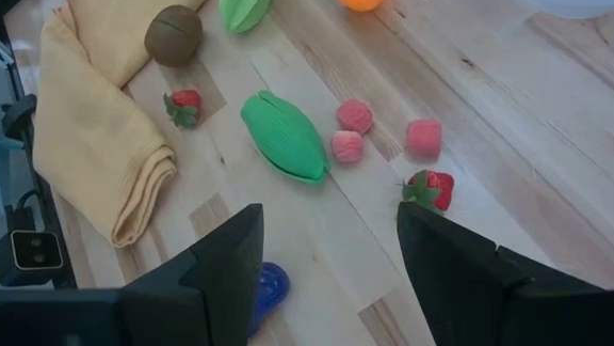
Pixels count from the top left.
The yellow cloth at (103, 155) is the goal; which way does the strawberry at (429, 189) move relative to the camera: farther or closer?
farther
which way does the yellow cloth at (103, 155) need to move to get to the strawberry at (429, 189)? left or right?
right
